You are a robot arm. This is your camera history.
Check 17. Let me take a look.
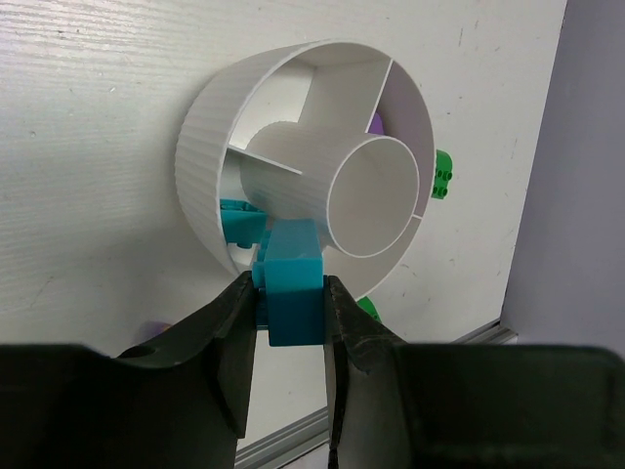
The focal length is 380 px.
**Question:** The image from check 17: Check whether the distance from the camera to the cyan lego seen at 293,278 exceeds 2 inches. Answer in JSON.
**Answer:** {"value": true}

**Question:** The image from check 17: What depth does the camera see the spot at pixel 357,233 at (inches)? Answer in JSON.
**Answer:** {"value_in": 8.6}

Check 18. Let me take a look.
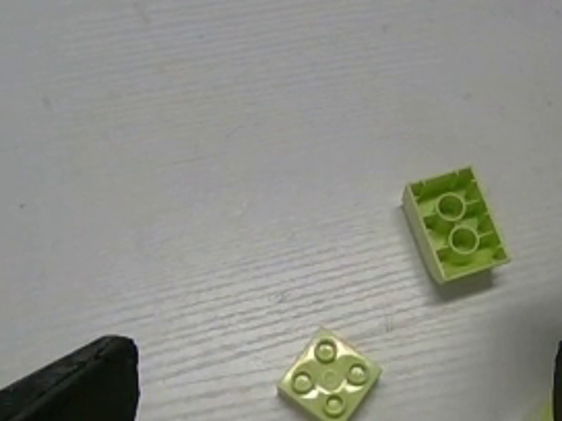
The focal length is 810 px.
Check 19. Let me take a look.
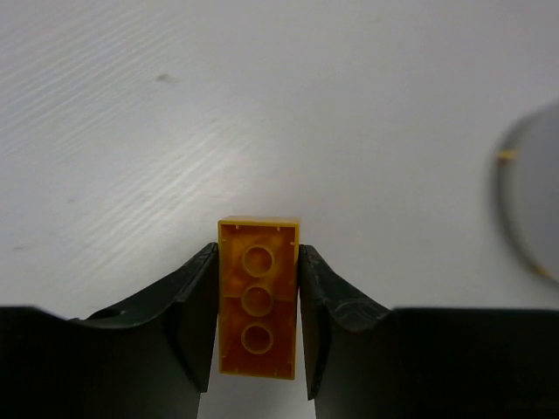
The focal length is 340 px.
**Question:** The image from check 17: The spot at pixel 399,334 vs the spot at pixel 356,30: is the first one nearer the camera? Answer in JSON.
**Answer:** {"value": false}

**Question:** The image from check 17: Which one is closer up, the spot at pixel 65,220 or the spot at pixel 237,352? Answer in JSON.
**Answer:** {"value": "spot at pixel 237,352"}

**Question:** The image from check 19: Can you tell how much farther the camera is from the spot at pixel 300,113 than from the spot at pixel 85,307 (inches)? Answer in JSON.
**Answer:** {"value_in": 1.1}

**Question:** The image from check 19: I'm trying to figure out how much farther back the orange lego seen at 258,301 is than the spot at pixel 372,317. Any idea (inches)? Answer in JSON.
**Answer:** {"value_in": 2.4}

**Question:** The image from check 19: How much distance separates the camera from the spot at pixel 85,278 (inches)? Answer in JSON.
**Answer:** {"value_in": 7.2}

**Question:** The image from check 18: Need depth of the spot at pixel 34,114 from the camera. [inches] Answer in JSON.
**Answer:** {"value_in": 15.6}

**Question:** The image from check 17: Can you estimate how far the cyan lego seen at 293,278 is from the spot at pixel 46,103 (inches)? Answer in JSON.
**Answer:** {"value_in": 6.8}

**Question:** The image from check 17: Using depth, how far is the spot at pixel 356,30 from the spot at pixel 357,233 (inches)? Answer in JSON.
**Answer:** {"value_in": 6.8}

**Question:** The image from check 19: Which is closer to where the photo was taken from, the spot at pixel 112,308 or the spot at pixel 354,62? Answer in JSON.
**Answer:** {"value": "spot at pixel 112,308"}

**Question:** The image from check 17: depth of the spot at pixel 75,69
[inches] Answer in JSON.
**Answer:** {"value_in": 8.0}

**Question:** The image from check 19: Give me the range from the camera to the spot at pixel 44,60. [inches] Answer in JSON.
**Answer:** {"value_in": 7.2}

